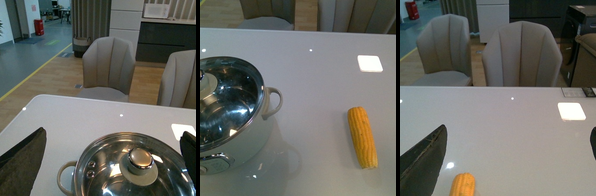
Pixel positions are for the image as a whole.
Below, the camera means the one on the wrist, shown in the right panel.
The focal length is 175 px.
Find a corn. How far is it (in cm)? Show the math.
Location: (462, 185)
Edges: (452, 184), (475, 184)
Span in pixels = 475 - 452 = 23 px
Actual span: about 4.9 cm
Depth = focal length * actual span / span in pixels = 175 * 4.9 / 23 = 37.3 cm
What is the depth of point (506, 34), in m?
1.018
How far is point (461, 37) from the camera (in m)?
1.296
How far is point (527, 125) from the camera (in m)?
0.604
